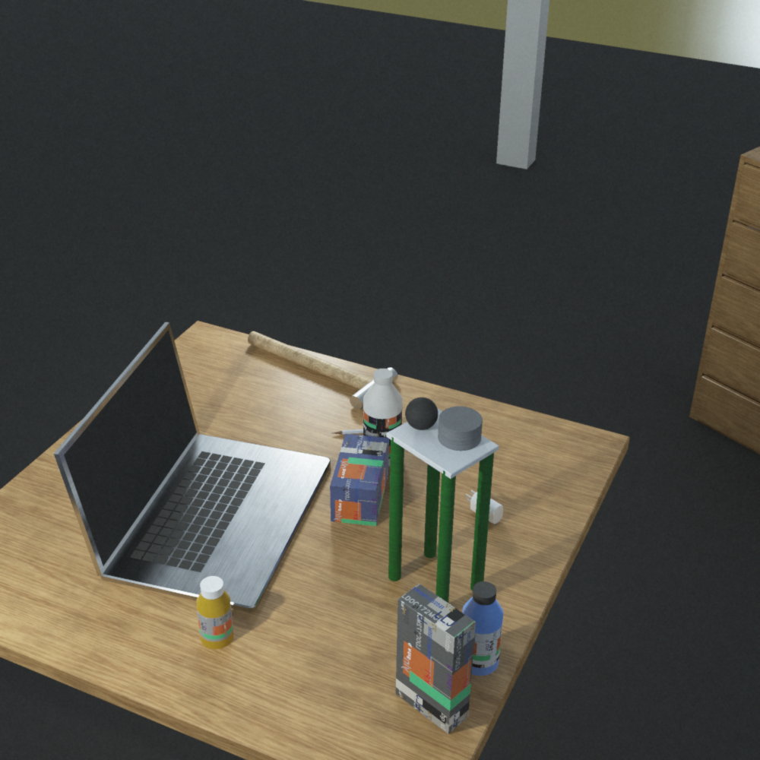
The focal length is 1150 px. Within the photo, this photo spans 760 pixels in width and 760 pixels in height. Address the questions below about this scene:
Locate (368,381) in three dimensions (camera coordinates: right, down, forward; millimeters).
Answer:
(-21, 3, 2045)

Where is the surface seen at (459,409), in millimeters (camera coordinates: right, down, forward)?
(105, 39, 1522)

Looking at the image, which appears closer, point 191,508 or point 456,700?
point 456,700

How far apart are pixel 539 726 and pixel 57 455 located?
4.104 ft

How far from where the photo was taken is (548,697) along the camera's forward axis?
2402mm

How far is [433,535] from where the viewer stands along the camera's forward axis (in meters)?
1.68

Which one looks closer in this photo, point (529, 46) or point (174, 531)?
point (174, 531)

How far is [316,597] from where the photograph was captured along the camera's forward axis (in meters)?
1.64

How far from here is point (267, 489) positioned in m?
1.82

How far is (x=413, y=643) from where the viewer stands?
1415 mm

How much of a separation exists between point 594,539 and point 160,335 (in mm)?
1403

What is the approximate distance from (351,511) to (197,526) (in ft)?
0.77

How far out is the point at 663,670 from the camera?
246.4cm

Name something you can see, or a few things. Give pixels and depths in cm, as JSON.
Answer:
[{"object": "box", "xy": [434, 657], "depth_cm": 139.4}]

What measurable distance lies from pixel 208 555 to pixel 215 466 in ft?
0.69

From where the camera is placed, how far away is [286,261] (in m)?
3.97

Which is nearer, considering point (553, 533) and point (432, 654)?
point (432, 654)

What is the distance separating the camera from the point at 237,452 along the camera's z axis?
1894 mm
